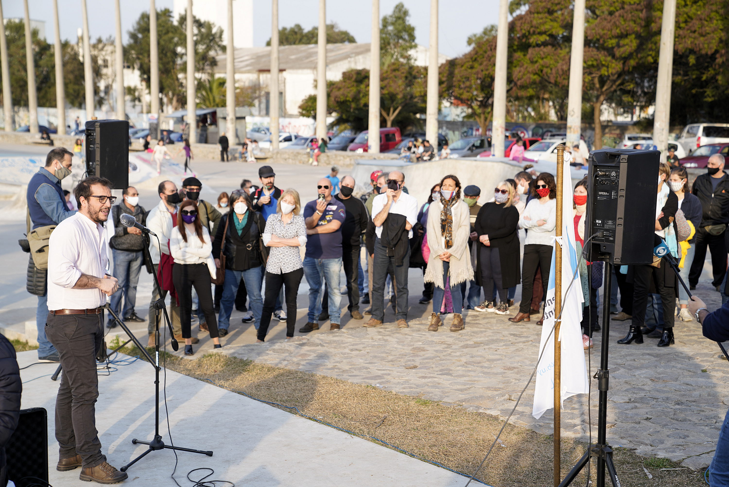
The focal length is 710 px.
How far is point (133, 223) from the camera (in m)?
4.88
